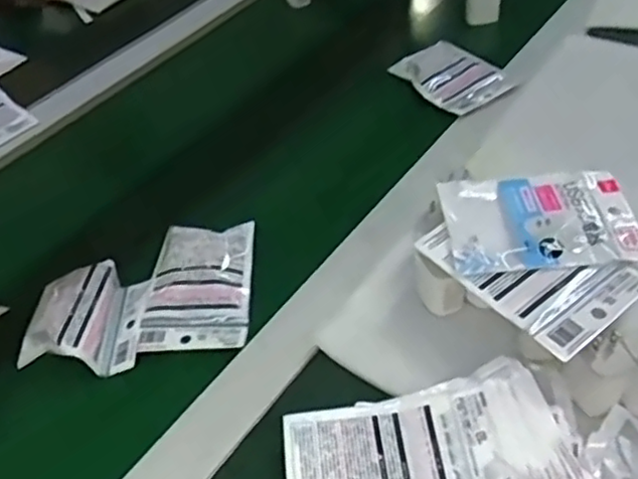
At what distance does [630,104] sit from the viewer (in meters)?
0.897

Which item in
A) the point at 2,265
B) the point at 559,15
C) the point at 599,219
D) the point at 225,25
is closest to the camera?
the point at 599,219

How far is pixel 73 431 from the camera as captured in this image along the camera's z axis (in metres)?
0.561

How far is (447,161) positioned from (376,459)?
35.5 centimetres

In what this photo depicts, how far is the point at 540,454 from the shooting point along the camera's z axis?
423mm

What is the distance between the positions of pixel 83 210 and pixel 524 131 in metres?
0.722

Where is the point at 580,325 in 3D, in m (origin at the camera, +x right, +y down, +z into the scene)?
(0.172, 0.057, 0.448)

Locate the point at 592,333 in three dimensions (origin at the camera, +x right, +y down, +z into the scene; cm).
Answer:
(17.8, 6.1, 44.4)

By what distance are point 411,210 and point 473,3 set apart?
446 millimetres

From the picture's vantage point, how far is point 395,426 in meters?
0.460

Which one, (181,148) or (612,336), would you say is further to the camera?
(181,148)

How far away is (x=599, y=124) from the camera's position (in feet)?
3.236

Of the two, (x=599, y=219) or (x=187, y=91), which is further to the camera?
(x=187, y=91)

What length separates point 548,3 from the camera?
38.11 inches

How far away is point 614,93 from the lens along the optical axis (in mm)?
912

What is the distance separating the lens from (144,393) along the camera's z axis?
0.562 m

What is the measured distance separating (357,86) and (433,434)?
62.8 cm

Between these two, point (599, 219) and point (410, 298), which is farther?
point (410, 298)

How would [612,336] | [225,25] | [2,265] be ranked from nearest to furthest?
1. [612,336]
2. [2,265]
3. [225,25]

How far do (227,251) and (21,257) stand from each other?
0.334 meters

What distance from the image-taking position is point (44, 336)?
55.2cm

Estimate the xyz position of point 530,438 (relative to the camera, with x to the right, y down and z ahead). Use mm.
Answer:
(134, 126, 431)

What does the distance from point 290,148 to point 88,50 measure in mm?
375
